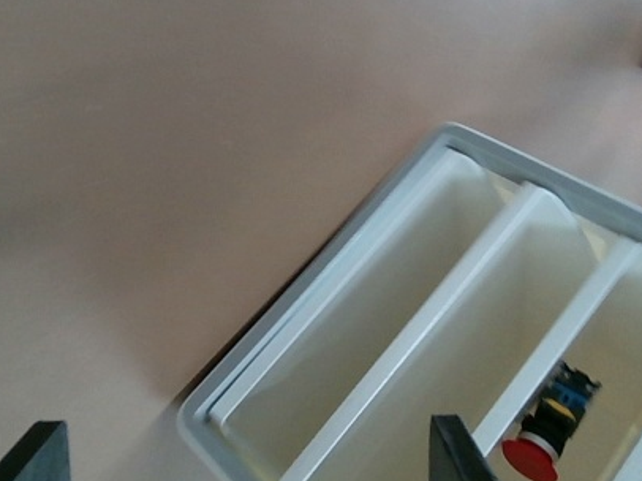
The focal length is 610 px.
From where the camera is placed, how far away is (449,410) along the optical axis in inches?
16.89

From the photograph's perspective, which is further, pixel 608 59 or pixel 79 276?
pixel 608 59

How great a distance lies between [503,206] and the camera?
442mm

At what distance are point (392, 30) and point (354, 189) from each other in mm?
110

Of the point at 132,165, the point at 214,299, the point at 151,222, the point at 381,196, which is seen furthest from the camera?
the point at 381,196

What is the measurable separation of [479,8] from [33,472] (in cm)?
38.5

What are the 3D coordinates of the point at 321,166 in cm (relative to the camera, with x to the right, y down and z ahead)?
(0.0, -4.5, 37.2)

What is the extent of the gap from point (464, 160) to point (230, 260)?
0.621 feet

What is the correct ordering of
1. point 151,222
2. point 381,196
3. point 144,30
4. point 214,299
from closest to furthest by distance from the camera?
point 144,30 < point 151,222 < point 214,299 < point 381,196

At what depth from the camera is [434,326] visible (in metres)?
0.390

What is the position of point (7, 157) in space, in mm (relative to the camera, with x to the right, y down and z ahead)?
(-116, -30, 218)

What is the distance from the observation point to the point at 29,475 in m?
0.129

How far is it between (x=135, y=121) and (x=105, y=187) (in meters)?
0.032

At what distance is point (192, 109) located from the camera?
27.2 cm

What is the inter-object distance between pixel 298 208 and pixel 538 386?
171 mm

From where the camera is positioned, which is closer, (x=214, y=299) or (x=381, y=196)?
(x=214, y=299)

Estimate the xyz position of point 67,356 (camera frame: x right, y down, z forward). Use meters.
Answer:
(-0.125, 0.057, 0.298)

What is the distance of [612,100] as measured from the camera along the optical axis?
2.529 feet

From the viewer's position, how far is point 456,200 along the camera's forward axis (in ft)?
1.471

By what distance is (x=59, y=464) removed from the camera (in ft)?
0.478

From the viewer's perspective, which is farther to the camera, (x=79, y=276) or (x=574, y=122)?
(x=574, y=122)

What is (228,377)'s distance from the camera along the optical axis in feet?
1.269

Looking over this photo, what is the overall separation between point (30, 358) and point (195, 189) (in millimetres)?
110
